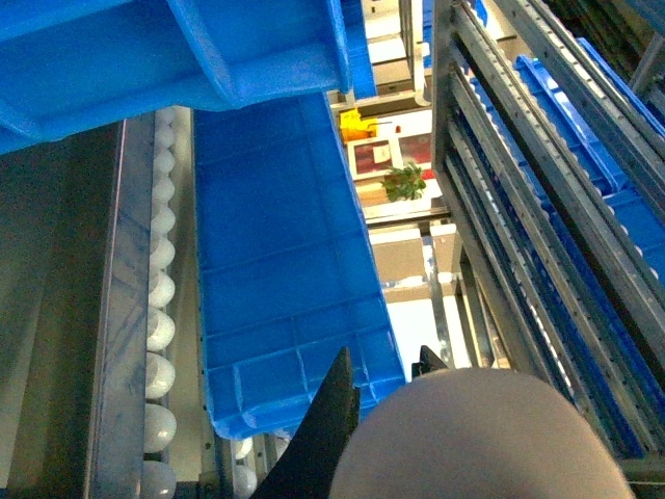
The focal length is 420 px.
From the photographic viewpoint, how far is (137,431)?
9.00 inches

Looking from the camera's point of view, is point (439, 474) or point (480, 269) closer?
point (439, 474)

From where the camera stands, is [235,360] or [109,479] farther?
[235,360]

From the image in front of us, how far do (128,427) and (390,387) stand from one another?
0.175 meters

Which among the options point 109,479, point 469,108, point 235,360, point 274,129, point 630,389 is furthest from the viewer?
point 469,108

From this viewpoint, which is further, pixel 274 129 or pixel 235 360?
pixel 274 129

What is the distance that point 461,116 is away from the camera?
999 millimetres

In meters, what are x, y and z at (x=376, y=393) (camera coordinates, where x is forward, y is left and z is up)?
(0.320, -0.027, -0.104)

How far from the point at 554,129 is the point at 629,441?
0.557 metres

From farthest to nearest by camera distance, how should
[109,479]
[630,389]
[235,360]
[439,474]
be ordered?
1. [630,389]
2. [235,360]
3. [109,479]
4. [439,474]

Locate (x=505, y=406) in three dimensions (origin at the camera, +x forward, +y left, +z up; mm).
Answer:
(68, -27, -24)

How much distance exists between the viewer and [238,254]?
1.156ft

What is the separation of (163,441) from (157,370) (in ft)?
0.171

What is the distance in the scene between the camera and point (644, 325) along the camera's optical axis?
1.821 feet

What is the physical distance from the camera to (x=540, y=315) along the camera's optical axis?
2.893ft

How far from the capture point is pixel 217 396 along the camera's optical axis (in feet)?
0.966

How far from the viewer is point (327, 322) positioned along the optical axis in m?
0.314

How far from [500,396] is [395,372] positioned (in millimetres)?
230

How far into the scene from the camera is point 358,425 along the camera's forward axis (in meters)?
0.075

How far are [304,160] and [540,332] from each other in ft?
2.424

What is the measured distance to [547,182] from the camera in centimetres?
73.7

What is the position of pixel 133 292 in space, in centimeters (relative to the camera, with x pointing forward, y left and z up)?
(24.7, 12.4, -2.0)

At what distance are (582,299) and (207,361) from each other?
26.81 inches
